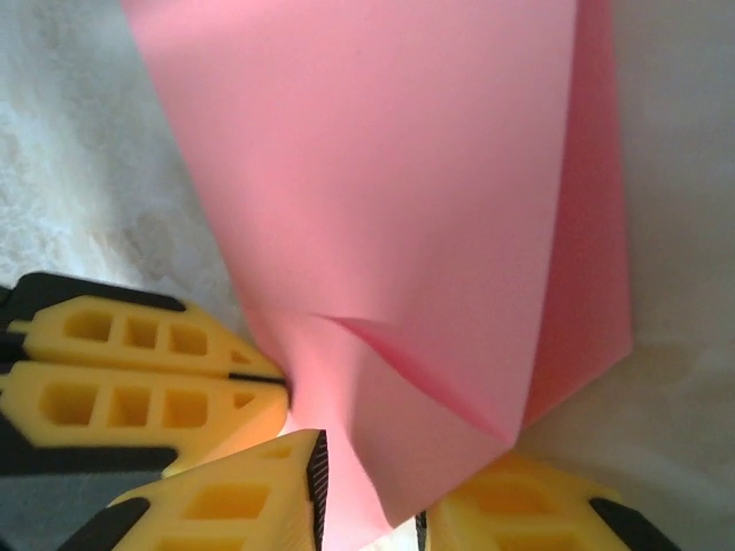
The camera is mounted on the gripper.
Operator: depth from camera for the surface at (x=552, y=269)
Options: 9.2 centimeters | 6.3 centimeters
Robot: 6.3 centimeters
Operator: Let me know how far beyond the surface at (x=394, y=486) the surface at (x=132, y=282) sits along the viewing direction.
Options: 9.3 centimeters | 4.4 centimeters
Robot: 9.3 centimeters
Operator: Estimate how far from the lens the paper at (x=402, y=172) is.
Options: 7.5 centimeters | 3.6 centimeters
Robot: 7.5 centimeters
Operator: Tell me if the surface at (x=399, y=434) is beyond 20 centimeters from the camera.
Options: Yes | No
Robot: No
